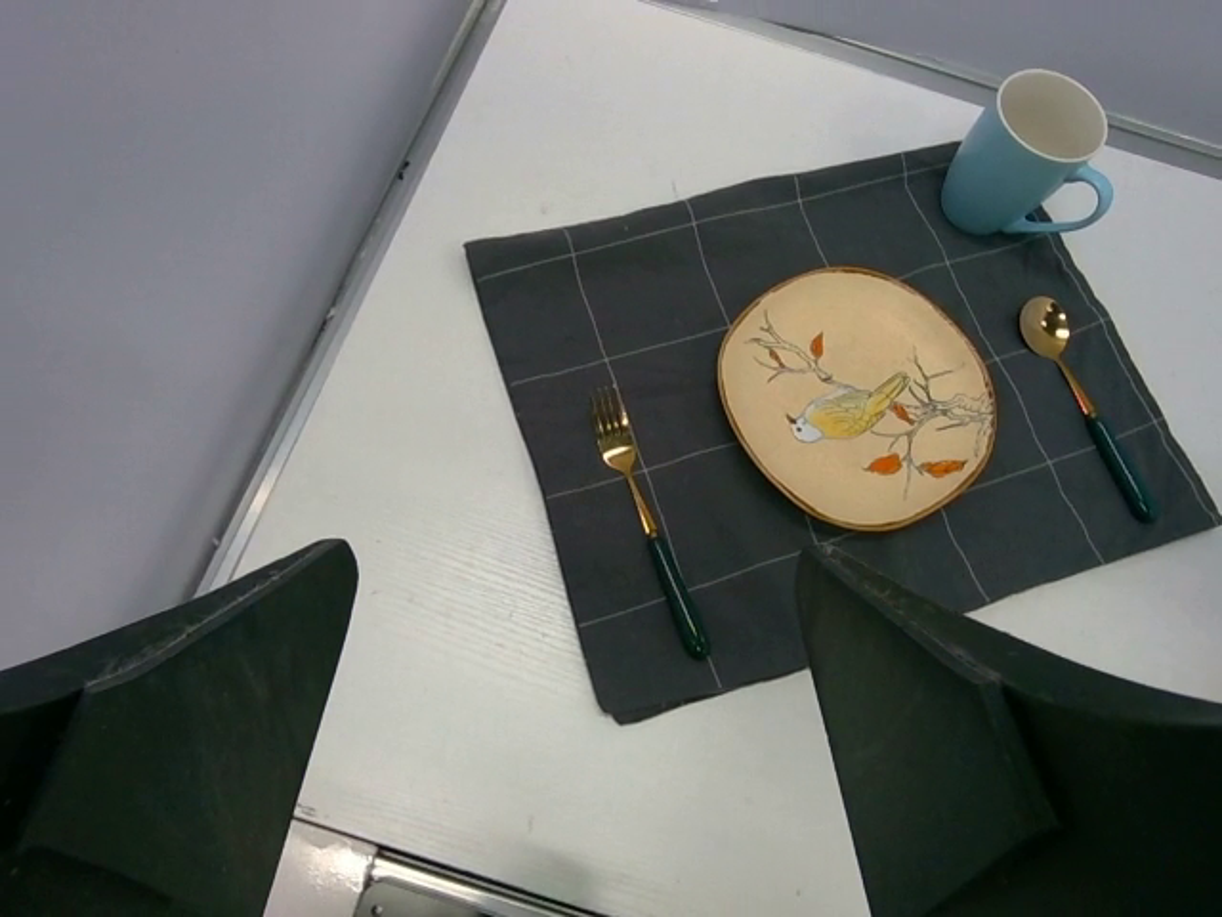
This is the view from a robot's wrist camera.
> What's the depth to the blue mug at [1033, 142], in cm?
Maybe 55.6 cm.
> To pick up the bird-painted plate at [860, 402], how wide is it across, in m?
It measures about 0.195 m.
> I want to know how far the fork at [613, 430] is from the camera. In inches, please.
Roughly 20.5 in from the viewpoint.
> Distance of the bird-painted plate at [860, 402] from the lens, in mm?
The camera is 537 mm from the bird-painted plate at [860, 402].
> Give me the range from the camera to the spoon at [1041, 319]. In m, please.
About 0.569 m.
